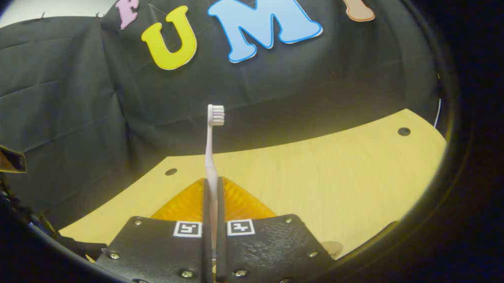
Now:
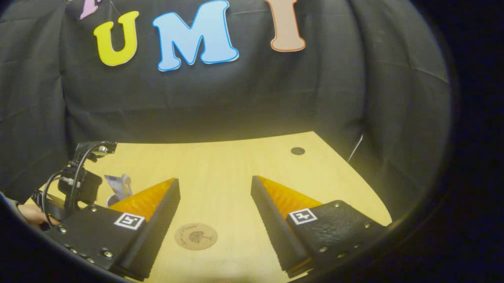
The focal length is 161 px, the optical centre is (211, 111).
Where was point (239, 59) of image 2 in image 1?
[324, 33]
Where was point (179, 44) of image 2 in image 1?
[248, 28]
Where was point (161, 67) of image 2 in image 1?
[233, 58]
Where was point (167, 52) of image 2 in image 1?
[237, 40]
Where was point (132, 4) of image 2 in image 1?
[175, 0]
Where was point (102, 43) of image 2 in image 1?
[154, 47]
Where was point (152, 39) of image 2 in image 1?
[213, 30]
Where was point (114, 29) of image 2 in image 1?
[164, 30]
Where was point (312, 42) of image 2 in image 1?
[377, 11]
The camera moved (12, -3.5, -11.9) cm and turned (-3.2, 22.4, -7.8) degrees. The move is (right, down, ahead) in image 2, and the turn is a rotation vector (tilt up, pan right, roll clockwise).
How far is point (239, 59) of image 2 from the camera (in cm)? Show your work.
In image 1: (324, 33)
Lens distortion: too large to triangulate
Estimated depth ≈ 58.1 cm
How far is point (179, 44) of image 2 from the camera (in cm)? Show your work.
In image 1: (248, 28)
Lens distortion: too large to triangulate
Estimated depth ≈ 62.5 cm
